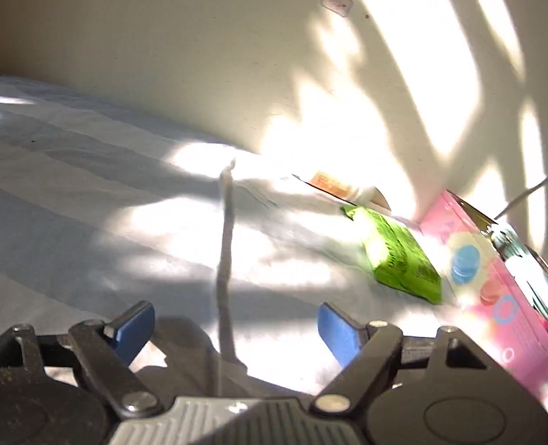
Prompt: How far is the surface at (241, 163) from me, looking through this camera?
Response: 359 mm

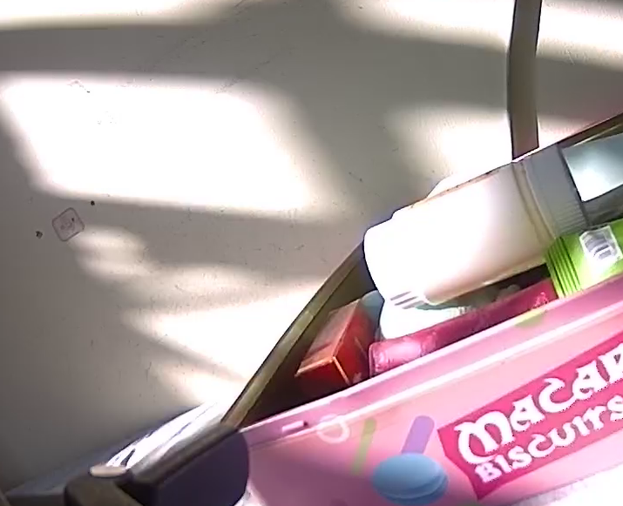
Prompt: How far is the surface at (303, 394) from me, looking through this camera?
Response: 322 mm

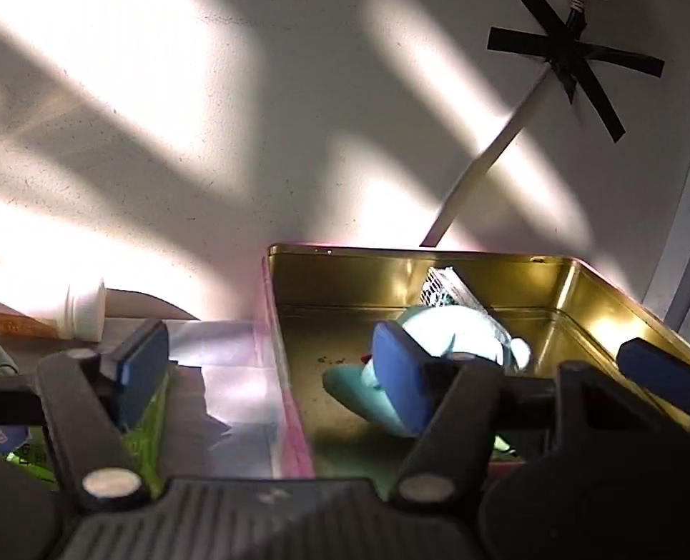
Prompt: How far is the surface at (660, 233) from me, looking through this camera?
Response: 576 mm

